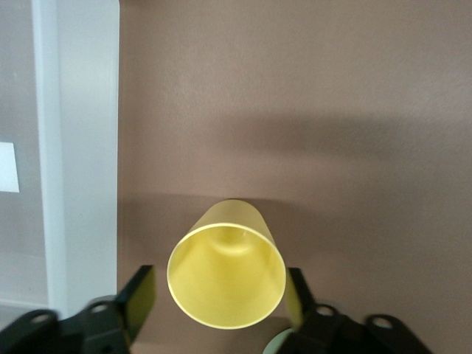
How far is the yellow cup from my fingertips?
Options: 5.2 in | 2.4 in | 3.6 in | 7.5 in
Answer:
3.6 in
